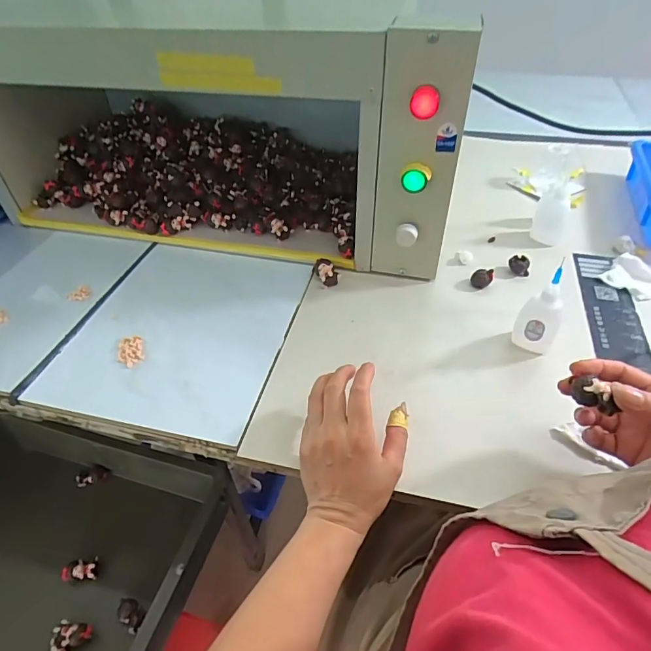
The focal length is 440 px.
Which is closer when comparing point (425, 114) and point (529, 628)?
point (529, 628)

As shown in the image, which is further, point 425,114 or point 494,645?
point 425,114

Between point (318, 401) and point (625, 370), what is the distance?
0.253 meters

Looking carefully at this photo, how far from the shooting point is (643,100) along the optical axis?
1163 millimetres

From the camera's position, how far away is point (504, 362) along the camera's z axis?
1.618ft

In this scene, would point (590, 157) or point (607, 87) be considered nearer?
point (590, 157)

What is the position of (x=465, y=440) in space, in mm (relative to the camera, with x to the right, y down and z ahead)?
(134, 111, 427)

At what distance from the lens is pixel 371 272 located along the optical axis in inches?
23.81

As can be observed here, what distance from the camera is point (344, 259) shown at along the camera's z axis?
1.988 ft

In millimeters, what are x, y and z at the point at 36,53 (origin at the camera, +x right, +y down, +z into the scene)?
(-336, -317, 518)

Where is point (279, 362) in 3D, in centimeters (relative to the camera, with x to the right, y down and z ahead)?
(-5.2, 4.1, 49.8)

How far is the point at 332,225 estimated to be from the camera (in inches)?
25.35

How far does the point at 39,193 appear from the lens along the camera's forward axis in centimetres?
73.2

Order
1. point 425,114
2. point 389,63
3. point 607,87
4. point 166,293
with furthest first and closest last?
1. point 607,87
2. point 166,293
3. point 425,114
4. point 389,63

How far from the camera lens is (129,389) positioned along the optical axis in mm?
474

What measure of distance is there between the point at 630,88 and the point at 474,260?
3.013 ft

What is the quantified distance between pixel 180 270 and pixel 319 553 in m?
0.423

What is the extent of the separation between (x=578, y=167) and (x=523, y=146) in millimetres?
120

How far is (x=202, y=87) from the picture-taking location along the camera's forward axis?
0.485m

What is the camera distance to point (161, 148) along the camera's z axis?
29.23 inches

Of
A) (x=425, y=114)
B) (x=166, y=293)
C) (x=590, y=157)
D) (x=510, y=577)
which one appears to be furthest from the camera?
(x=590, y=157)

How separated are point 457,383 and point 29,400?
45.2cm

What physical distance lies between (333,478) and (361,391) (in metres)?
0.075
